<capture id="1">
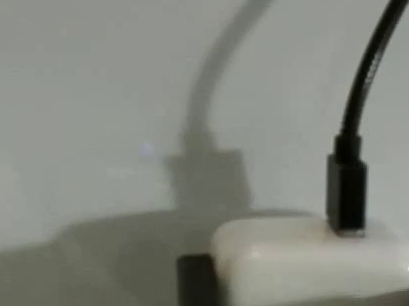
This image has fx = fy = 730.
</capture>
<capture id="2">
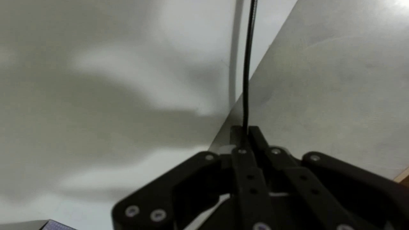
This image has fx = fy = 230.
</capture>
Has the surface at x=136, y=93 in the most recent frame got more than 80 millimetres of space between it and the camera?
yes
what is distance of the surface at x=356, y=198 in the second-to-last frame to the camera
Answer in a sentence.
The surface at x=356, y=198 in the second-to-last frame sits 160 millimetres from the camera.
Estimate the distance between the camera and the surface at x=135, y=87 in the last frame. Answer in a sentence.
As far as I can tell, the surface at x=135, y=87 in the last frame is 171 millimetres from the camera.
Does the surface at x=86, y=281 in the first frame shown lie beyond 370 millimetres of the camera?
no
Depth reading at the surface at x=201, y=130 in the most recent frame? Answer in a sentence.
The camera is separated from the surface at x=201, y=130 in the most recent frame by 185 millimetres.
